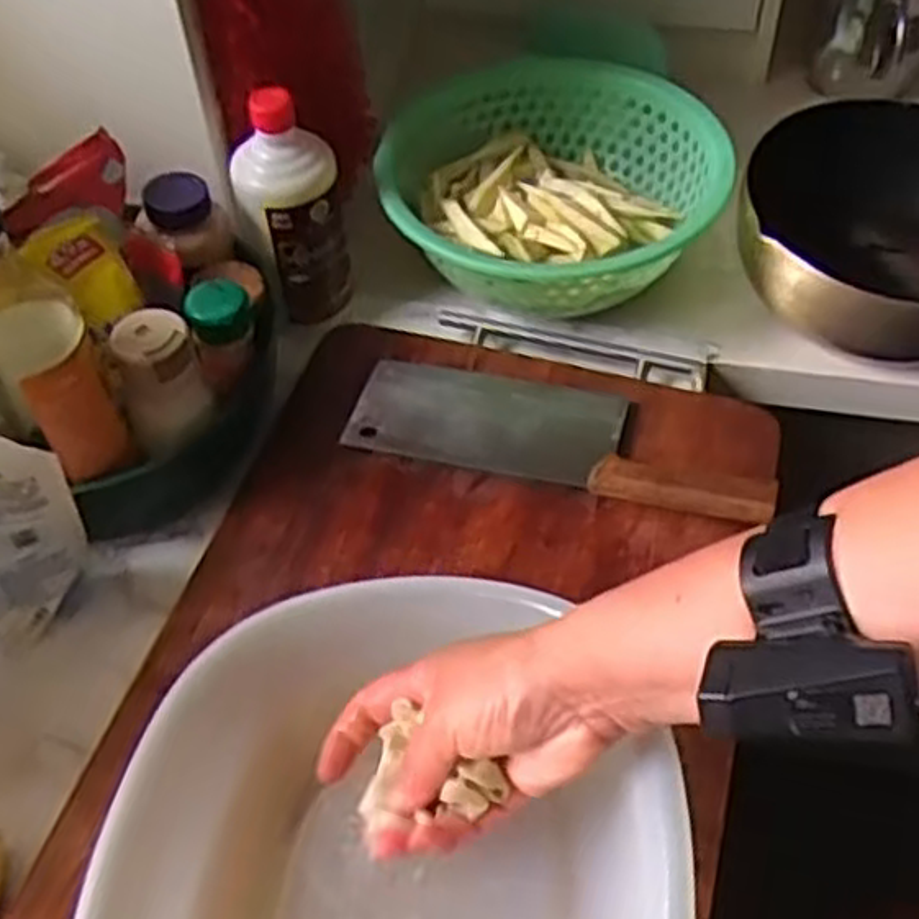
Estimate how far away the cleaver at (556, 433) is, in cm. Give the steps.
Endpoints: (355, 402), (777, 488)
Real size ≈ 29.5 cm
Size in the image = sqrt((777 - 355)^2 + (488 - 402)^2) = 431 px
Focal length ≈ 1070 px
Depth = focal length * real size / size in the image = 1070 * 29.5 / 431 = 73.2 cm
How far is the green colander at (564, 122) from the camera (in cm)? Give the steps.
Endpoints: (374, 183), (735, 183)
Real size ≈ 29.0 cm
Size in the image = 735 - 374 = 361 px
Depth = focal length * real size / size in the image = 1070 * 29.0 / 361 = 86.0 cm
